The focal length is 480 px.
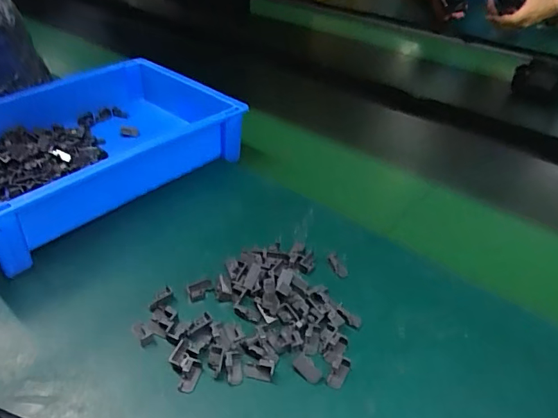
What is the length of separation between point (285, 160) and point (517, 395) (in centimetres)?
35.1

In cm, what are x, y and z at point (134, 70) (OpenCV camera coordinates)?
(-18.9, -18.1, 61.4)

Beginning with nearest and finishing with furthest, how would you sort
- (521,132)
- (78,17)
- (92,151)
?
(92,151), (521,132), (78,17)

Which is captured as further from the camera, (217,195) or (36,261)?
(217,195)

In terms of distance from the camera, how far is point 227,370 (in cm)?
34.1

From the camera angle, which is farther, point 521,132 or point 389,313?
point 521,132

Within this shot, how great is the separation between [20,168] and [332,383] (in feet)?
1.252

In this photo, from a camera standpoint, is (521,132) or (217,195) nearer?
(217,195)

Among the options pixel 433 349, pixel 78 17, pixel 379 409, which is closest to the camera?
pixel 379 409

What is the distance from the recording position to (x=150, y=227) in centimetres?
45.3

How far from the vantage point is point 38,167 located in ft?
1.616

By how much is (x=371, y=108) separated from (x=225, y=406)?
51.7 centimetres

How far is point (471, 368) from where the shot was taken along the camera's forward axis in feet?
1.153

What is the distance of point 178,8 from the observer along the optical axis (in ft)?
3.499

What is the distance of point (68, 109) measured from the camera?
0.584m

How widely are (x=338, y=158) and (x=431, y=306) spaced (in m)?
0.245

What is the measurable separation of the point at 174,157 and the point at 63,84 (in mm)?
201

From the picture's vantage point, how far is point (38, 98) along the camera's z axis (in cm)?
55.0

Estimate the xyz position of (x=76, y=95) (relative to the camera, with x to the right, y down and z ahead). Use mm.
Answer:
(-253, -142, 581)

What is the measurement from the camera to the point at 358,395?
1.098 ft

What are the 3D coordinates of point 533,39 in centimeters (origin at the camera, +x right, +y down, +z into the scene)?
(55.2, -36.9, 106.9)

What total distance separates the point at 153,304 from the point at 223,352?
0.074m

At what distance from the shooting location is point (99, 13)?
3.372 feet
